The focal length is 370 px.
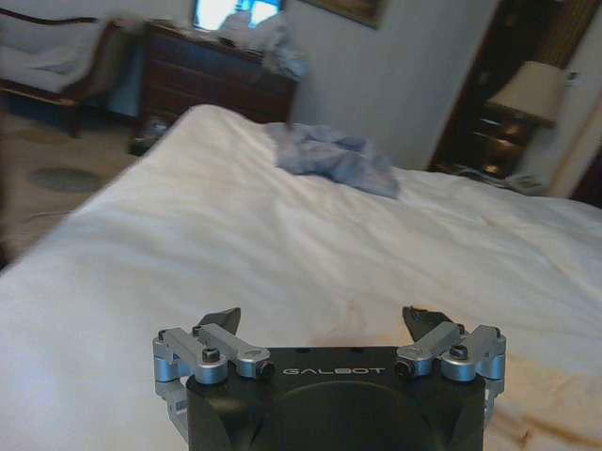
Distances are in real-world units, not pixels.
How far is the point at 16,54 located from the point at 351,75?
2611mm

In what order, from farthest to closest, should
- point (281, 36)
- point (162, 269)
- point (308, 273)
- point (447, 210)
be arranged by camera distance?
point (281, 36) > point (447, 210) > point (308, 273) > point (162, 269)

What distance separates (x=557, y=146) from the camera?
234.1 centimetres

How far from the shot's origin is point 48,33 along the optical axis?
9.474 feet

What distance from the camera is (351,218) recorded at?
816 millimetres

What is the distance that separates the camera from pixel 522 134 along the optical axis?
246.5 cm

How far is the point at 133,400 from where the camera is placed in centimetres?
28.2

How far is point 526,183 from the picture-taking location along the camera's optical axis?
2215mm

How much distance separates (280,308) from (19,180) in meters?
1.997

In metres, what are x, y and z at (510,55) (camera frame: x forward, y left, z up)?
(3.258, -1.837, 1.551)

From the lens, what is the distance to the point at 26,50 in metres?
2.904

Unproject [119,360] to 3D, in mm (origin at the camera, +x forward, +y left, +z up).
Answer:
(310, 154, -109)

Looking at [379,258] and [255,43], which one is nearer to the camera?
[379,258]

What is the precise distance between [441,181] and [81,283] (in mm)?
1542

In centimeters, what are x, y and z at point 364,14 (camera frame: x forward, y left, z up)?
(318.9, -53.3, 187.4)

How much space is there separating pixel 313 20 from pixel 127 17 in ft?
4.976

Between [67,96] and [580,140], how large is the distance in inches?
129.83

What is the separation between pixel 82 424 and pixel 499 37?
401.3 centimetres

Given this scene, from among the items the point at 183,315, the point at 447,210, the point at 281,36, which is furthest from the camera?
the point at 281,36

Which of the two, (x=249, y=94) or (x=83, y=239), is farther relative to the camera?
(x=249, y=94)

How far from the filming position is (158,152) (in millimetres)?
842

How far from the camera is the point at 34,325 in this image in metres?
0.320

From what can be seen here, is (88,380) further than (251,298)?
No
